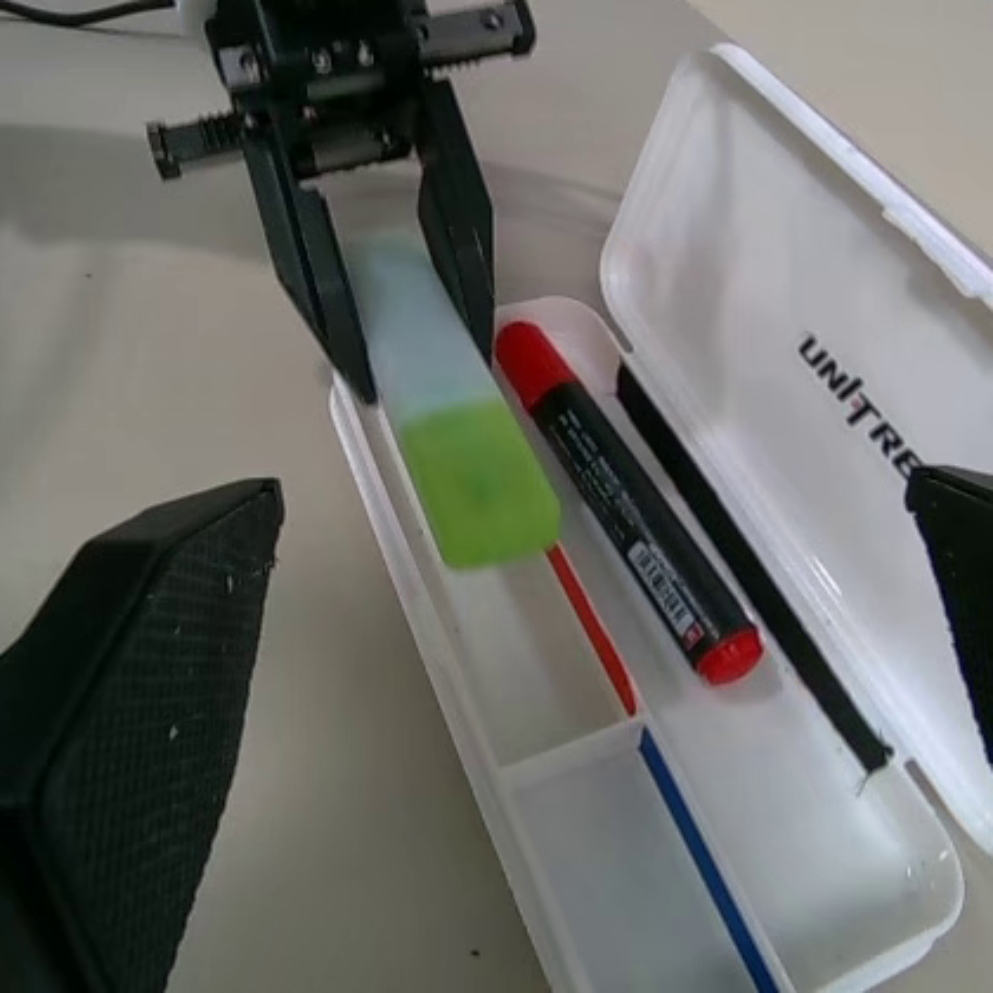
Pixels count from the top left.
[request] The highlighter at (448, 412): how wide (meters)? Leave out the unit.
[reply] 0.026
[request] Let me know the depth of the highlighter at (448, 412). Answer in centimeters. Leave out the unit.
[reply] 20.7
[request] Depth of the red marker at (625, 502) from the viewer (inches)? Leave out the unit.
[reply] 9.7
